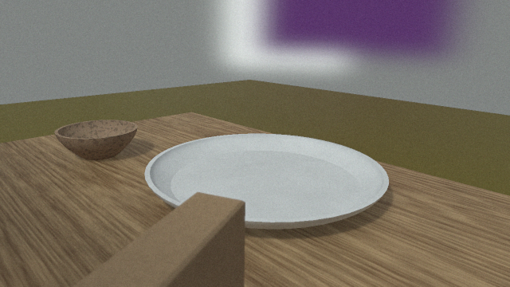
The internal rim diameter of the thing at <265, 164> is 0.241m.
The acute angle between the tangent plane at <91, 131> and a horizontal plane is 57 degrees.
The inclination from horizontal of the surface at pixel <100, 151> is 50 degrees.
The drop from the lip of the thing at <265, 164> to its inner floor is 0.017m.
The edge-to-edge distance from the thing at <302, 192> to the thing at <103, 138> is 0.059m.
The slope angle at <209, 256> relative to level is 90 degrees.
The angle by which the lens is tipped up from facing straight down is 73 degrees.
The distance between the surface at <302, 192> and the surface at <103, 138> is 0.242m.
